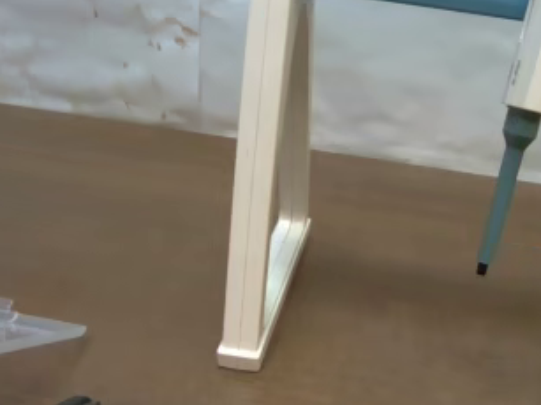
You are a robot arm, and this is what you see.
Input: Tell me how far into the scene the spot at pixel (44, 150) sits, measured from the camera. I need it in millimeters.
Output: About 609 millimeters
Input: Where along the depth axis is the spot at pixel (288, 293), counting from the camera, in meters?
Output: About 0.415 meters
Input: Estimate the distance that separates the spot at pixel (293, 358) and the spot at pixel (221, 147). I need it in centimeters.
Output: About 32.9 centimeters
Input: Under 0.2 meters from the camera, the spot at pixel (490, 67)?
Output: No
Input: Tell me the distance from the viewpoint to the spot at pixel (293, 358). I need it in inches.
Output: About 14.0 inches
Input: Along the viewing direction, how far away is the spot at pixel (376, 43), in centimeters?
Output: About 58.5 centimeters
